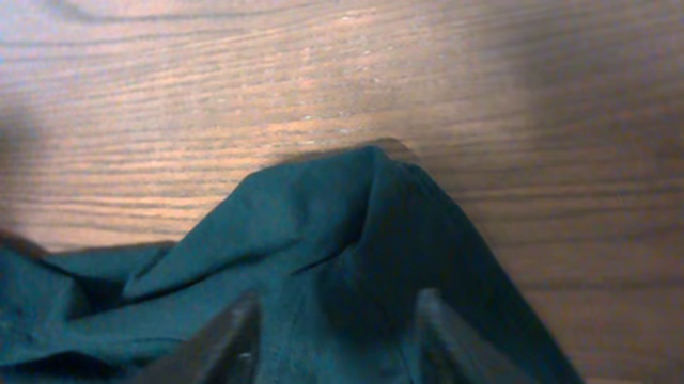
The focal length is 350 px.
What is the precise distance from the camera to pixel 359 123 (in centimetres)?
17.1

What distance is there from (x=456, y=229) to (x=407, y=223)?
0.020m

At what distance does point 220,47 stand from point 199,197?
0.092 metres

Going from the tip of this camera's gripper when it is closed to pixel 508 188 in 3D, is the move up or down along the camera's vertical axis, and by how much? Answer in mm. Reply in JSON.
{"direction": "up", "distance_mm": 36}

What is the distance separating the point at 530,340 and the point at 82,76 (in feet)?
0.985

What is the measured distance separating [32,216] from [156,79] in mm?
117

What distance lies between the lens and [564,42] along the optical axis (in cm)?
15.3

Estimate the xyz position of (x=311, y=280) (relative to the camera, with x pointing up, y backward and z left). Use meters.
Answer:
(-0.040, -0.153, 0.012)

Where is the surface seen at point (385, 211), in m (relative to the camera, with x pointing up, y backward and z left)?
(-0.009, -0.149, -0.020)

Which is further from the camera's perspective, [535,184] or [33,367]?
[33,367]

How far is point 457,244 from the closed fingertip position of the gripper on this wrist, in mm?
67

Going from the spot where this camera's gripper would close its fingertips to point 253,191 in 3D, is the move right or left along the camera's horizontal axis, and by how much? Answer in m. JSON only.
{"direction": "left", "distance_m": 0.041}

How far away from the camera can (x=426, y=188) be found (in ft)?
0.484

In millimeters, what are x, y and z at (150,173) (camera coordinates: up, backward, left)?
(10, -199, 109)

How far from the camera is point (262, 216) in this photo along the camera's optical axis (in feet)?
0.538

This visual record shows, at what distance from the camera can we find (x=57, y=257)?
0.669 ft

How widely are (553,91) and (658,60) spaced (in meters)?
0.040

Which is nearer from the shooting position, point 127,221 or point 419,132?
point 419,132

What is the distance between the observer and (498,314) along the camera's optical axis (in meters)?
0.131

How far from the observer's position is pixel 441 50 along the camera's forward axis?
0.168 meters

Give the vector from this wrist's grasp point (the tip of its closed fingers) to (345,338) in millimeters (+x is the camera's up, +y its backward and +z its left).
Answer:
(-26, -46, -3)

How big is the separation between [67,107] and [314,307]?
8.62 inches

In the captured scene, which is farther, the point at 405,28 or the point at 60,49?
the point at 60,49

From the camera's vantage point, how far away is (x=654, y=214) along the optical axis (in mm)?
129

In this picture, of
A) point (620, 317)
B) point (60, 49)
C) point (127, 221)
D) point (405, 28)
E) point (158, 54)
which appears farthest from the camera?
point (60, 49)

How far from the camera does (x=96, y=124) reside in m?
0.220

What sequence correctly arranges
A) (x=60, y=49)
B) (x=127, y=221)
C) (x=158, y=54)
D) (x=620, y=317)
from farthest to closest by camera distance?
(x=60, y=49) → (x=158, y=54) → (x=127, y=221) → (x=620, y=317)
